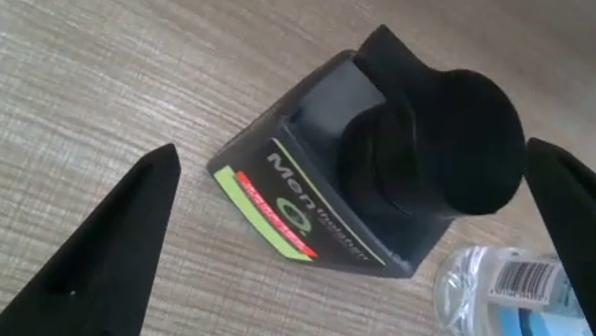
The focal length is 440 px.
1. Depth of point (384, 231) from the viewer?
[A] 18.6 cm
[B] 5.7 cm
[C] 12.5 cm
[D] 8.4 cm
C
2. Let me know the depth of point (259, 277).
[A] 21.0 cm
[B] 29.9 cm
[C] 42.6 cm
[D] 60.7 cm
A
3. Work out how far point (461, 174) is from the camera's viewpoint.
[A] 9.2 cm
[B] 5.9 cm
A
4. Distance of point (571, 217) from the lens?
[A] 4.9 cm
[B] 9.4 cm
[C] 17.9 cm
B
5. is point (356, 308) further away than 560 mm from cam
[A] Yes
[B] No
B
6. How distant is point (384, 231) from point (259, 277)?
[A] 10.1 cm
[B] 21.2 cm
A
